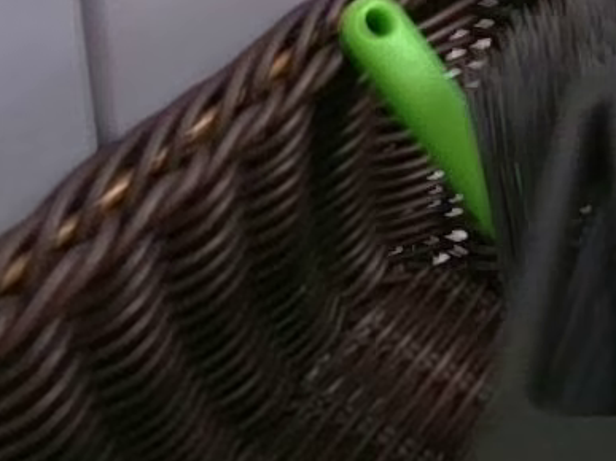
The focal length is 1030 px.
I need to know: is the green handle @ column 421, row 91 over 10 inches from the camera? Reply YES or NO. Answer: NO
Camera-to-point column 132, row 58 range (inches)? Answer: 7.8 inches
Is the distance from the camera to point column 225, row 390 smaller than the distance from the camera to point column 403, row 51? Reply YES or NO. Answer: NO
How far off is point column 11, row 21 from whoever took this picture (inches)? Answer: 6.6 inches
